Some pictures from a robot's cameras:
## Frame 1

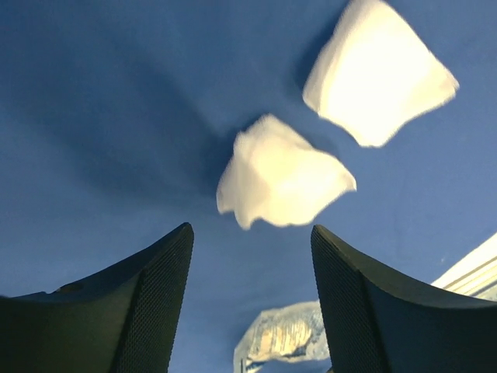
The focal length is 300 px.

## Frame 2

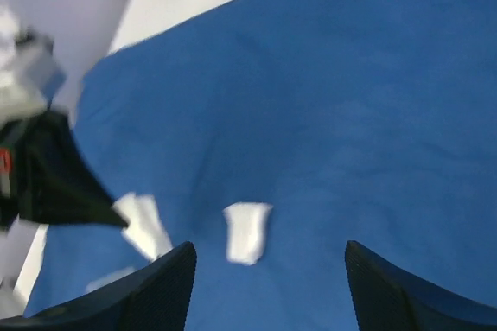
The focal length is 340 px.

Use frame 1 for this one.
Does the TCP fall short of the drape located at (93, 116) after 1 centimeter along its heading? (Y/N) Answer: Y
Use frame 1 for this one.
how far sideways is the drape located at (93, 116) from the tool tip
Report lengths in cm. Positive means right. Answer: -6.5
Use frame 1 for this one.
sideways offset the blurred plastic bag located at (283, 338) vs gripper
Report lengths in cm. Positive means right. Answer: 3.0
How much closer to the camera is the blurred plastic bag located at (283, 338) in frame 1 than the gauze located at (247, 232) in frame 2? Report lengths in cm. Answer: 9.1
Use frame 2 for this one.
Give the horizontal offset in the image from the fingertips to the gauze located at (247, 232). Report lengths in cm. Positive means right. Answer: -2.8
